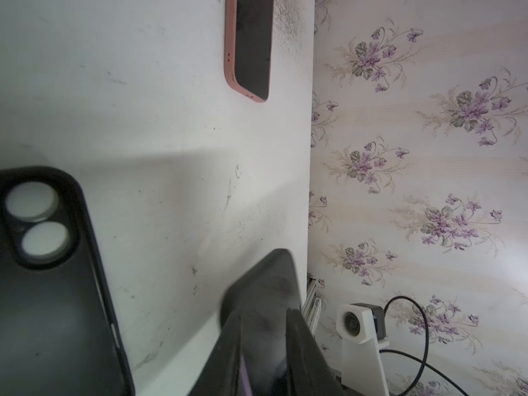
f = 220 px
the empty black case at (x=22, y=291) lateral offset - Left by 105 mm
